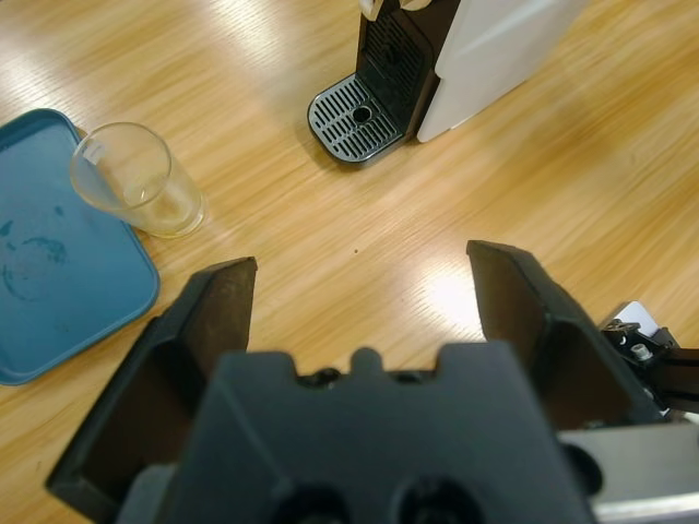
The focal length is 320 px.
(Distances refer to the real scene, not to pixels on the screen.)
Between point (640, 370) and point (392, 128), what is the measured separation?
0.334 m

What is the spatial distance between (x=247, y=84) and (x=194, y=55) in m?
0.066

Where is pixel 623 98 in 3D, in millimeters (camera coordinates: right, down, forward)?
(330, -228, 393)

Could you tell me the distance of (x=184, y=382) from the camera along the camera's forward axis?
77 mm

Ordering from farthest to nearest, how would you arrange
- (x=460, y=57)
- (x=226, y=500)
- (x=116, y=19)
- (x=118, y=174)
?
(x=116, y=19), (x=118, y=174), (x=460, y=57), (x=226, y=500)

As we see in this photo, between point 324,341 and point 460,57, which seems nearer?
point 460,57

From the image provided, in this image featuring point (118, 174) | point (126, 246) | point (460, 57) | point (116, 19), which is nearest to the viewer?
point (460, 57)

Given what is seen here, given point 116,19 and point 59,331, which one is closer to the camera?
point 59,331

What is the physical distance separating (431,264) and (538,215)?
5.35 inches

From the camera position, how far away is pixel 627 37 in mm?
410

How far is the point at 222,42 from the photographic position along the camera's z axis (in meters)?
0.354

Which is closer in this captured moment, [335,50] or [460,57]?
[460,57]

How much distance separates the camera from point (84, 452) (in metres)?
0.054

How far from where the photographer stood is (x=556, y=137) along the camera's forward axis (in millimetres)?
375

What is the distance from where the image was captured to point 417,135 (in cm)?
33.9

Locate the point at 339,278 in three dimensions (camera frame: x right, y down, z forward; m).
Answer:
(-0.018, -0.004, 0.327)

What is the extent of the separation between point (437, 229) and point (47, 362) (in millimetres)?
392

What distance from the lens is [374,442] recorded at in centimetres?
4.5

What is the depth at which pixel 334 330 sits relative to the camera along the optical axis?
0.319m

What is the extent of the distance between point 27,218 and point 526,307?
431 mm

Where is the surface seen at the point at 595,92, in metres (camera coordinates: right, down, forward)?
(0.292, -0.233, 0.390)

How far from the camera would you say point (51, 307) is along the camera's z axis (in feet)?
0.973

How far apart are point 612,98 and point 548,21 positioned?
0.632 ft
